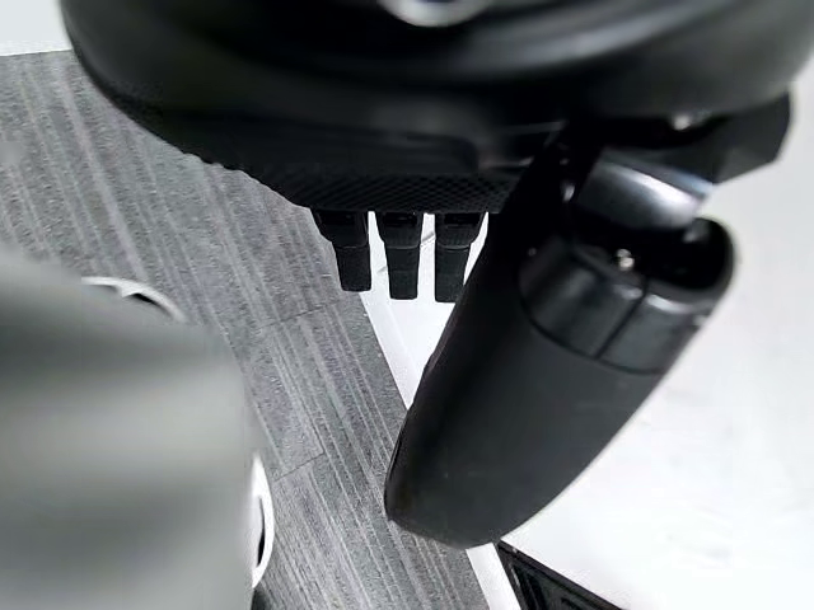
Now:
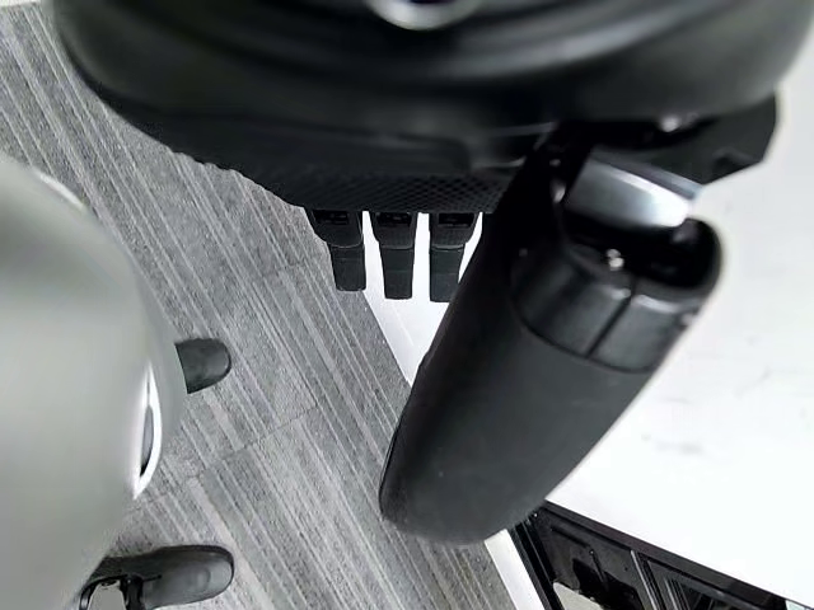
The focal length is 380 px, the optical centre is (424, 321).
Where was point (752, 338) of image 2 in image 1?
[785, 459]
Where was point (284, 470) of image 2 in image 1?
[287, 520]
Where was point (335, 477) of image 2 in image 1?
[338, 528]
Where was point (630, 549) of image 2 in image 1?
out of view
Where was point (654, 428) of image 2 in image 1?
[680, 525]
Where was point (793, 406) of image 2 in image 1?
out of view
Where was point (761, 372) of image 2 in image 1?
[792, 492]
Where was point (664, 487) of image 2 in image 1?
[686, 582]
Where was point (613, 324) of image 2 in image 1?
on the gripper
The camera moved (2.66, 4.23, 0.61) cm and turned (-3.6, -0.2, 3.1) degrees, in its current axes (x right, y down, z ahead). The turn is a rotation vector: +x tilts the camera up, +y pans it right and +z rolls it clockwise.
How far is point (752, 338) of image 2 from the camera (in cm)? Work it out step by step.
Same point in image 1: (785, 459)
Lens distortion: small
Without the rotation = (785, 459) rotated by (3.6, 0.2, -3.1) degrees = (787, 414)
Parallax in y = 414 - 338 = 76 px
Pixels from centre = 414 - 321 = 93 px
Depth = (focal length × move down - pixels from centre × move ahead) / parallax = (380 × 4.23 - 93 × 0.61) / 76 = (1607.4 - 56.73) / 76 = 1550.67 / 76 = 20.4 cm
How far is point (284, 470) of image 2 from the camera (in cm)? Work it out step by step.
Same point in image 1: (287, 520)
Lens distortion: small
Without the rotation = (287, 520) rotated by (3.6, 0.2, -3.1) degrees = (303, 497)
Parallax in y = 497 - 470 = 27 px
Pixels from centre = 497 - 321 = 176 px
Depth = (focal length × move down - pixels from centre × move ahead) / parallax = (380 × 4.23 - 176 × 0.61) / 27 = (1607.4 - 107.36) / 27 = 1500.04 / 27 = 55.6 cm
